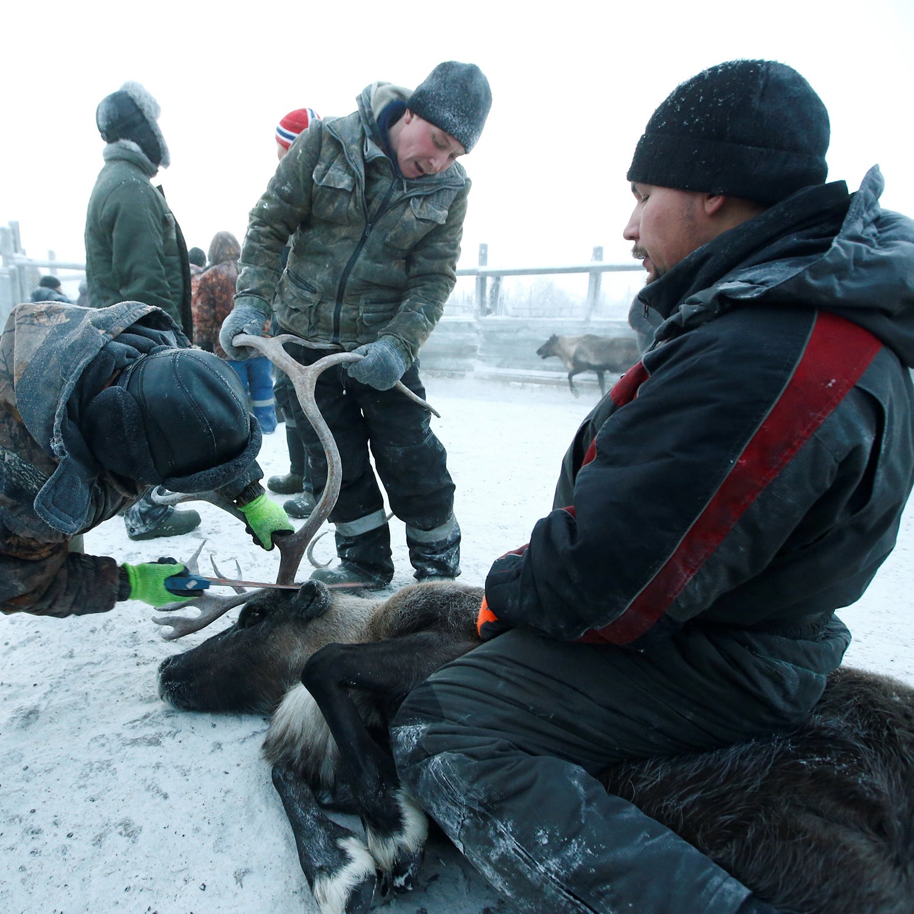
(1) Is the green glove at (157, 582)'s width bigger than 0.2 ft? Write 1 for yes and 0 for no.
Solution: 1
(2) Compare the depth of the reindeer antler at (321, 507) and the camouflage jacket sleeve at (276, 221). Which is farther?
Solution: The camouflage jacket sleeve
